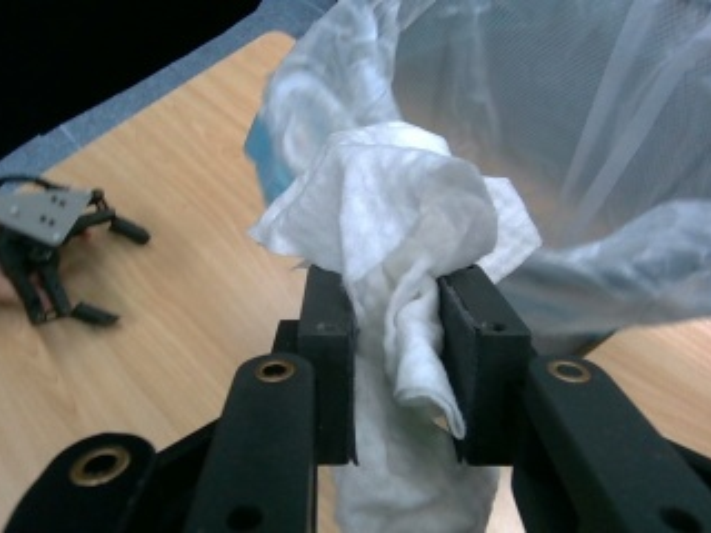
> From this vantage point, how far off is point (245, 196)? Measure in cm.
55.0 cm
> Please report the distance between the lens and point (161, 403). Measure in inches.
17.1 in
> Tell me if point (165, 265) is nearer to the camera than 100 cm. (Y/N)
Y
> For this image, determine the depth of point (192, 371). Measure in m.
0.447 m
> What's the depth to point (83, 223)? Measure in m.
0.473 m
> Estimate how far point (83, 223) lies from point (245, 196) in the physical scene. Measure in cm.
16.8 cm
